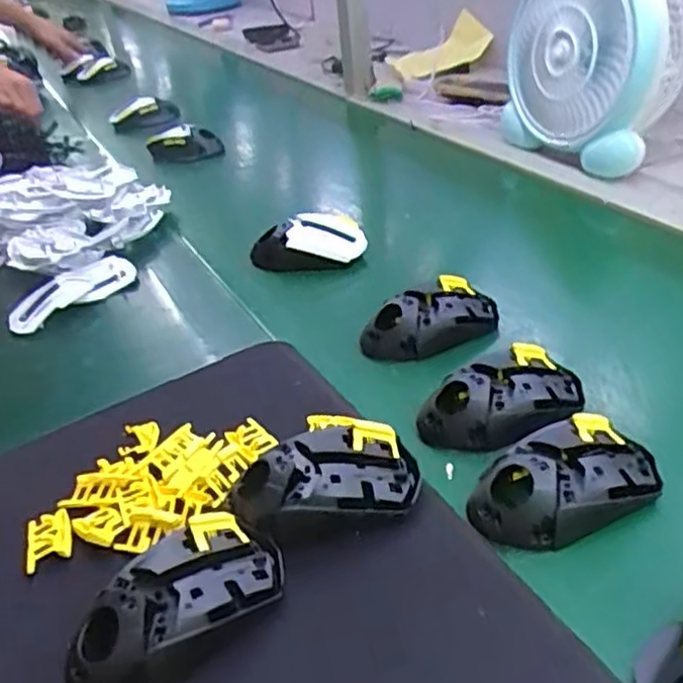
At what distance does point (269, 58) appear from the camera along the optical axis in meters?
1.650

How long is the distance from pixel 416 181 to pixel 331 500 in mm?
672

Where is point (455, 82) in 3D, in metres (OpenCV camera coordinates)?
(0.207, -0.473, 1.304)

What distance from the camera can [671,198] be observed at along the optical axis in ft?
2.625

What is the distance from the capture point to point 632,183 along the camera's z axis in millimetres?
830

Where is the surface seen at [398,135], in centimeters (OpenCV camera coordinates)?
(8.5, -30.6, 106.4)

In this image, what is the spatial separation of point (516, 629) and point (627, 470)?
123 millimetres

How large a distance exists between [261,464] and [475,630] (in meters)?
0.155

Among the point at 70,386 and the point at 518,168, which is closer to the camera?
the point at 70,386

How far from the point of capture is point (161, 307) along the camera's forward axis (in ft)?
2.308

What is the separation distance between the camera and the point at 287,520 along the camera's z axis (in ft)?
1.342

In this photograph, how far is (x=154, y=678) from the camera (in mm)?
352

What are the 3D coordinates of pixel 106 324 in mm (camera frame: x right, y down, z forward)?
(-228, -16, 693)

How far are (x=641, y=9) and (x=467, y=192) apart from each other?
30.1 centimetres

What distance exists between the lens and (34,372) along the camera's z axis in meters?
0.651

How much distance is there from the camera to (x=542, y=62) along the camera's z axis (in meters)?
0.866

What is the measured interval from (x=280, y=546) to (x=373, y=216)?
60.6cm

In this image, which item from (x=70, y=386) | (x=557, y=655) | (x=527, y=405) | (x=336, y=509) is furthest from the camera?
(x=70, y=386)

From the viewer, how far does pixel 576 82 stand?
849 millimetres

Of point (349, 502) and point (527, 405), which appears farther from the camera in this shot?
point (527, 405)

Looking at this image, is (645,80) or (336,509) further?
(645,80)

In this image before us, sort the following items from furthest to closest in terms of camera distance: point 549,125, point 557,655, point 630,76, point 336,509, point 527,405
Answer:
1. point 549,125
2. point 630,76
3. point 527,405
4. point 336,509
5. point 557,655

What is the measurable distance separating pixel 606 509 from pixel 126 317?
0.479 m
